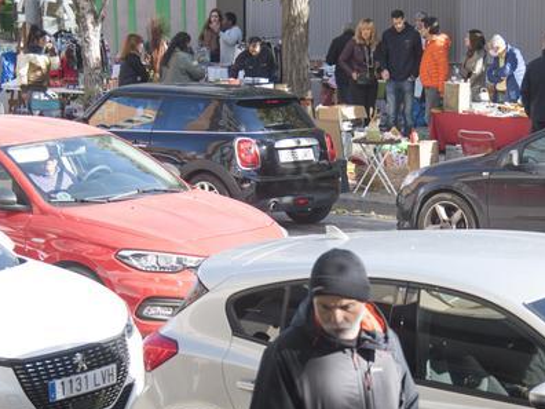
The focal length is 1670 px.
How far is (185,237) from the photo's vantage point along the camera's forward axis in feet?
41.3

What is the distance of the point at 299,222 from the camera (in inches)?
756

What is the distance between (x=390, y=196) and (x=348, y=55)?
20.0 feet

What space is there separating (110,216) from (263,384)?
24.1 ft

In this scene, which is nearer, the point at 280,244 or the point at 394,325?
the point at 394,325

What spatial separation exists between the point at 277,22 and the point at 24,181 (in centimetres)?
2247

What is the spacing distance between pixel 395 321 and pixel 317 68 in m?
25.3

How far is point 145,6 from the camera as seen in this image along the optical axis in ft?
123

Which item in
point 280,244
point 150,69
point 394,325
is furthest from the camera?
point 150,69

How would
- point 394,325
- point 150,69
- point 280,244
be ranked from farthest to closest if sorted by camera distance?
point 150,69 > point 280,244 > point 394,325

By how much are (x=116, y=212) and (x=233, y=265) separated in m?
4.38

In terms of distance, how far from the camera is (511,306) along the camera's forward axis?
24.1 ft

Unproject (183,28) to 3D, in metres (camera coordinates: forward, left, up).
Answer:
(36.96, 1.93, 3.84)

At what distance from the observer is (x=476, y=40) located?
27.0 m

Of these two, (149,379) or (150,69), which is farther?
(150,69)

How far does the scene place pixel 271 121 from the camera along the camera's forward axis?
18.0 metres

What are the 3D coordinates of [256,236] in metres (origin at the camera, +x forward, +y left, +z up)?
(13.07, 0.12, -0.25)

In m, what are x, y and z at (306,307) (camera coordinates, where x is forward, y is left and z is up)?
(5.62, -0.11, -0.35)

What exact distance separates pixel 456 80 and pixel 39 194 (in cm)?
1419

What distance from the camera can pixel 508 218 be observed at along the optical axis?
1602 cm

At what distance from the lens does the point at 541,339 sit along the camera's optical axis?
7233 mm

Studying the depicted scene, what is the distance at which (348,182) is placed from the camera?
71.9 ft
